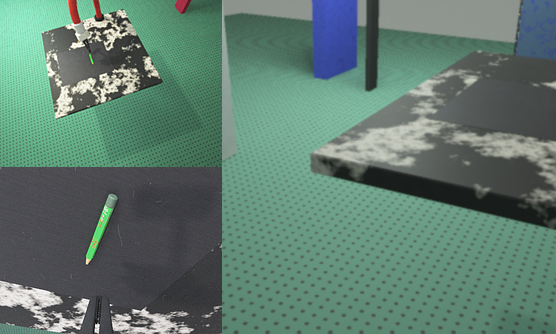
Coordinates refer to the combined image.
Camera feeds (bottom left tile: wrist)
From the tips of the fingers, how far is it to the pencil at column 101, row 226 (cm)? Answer in JSON.
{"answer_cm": 7.5}
